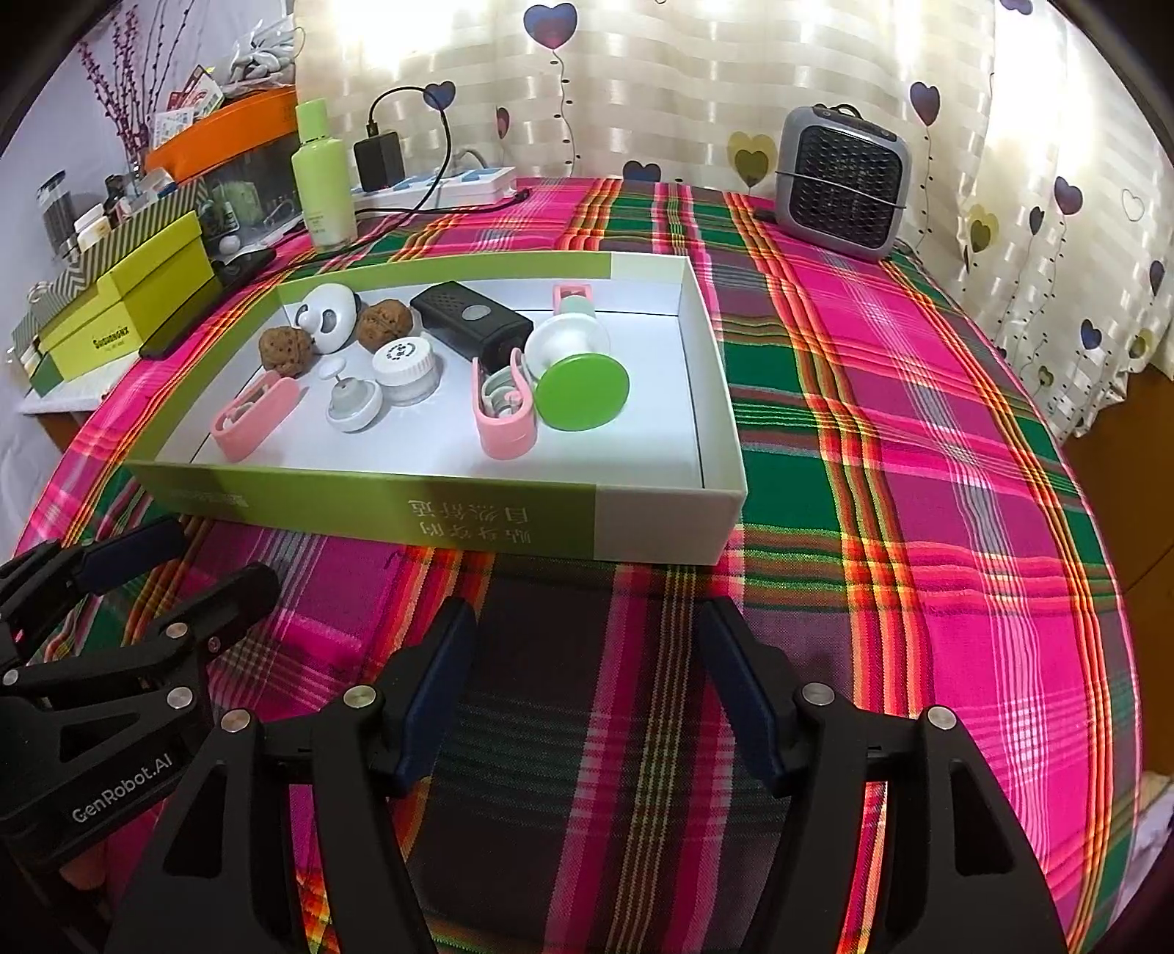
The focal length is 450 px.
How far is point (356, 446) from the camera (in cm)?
16.6
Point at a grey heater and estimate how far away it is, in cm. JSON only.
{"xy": [841, 197], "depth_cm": 27.2}
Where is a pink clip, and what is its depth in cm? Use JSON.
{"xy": [250, 415], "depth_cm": 15.7}
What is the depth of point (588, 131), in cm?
41.0
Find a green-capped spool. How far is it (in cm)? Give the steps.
Position in the image: (580, 392)
Opposite edges: (535, 400), (629, 384)
Size in the image = sqrt((629 - 535)**2 + (400 - 384)**2) = 95 px
Real size ~ 3.3 cm
Distance from the camera = focal length * real size / size in the image = 450 * 3.3 / 95 = 15.6 cm
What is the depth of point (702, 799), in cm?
9.2
